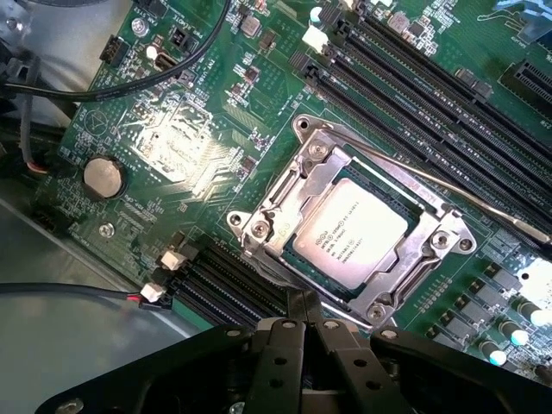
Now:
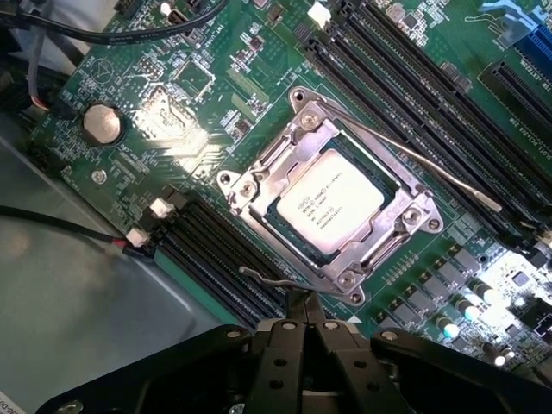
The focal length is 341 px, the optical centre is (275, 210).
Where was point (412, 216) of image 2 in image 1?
[441, 240]
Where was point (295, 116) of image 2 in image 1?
[301, 146]
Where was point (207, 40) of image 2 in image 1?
[199, 78]
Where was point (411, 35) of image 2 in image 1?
[419, 44]
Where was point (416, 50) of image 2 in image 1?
[425, 60]
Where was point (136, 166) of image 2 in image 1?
[143, 215]
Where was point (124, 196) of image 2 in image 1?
[135, 247]
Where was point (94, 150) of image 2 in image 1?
[98, 204]
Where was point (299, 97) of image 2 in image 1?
[304, 126]
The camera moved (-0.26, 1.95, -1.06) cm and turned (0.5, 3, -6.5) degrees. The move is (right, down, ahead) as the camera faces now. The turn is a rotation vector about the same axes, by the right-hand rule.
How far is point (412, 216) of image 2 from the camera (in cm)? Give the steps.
In image 1: (441, 240)
Lens distortion: small
Corrected for the turn = (441, 240) rotated by (-0.5, -3, 6.5) degrees = (415, 259)
Parallax in y = 259 - 216 = 43 px
Pixels from centre = 259 - 210 = 49 px
Depth = (focal length * move down - pixels from centre * move ahead) / parallax = (341 * 1.95 - 49 * (-1.06)) / 43 = (664.95 - (-51.94)) / 43 = 716.89 / 43 = 16.7 cm
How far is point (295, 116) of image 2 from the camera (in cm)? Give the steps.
In image 1: (301, 146)
Lens distortion: small
Corrected for the turn = (301, 146) rotated by (-0.5, -3, 6.5) degrees = (290, 152)
Parallax in y = 152 - 116 = 36 px
Pixels from centre = 152 - 210 = -58 px
Depth = (focal length * move down - pixels from centre * move ahead) / parallax = (341 * 1.95 - (-58) * (-1.06)) / 36 = (664.95 - 61.48) / 36 = 603.47 / 36 = 16.8 cm
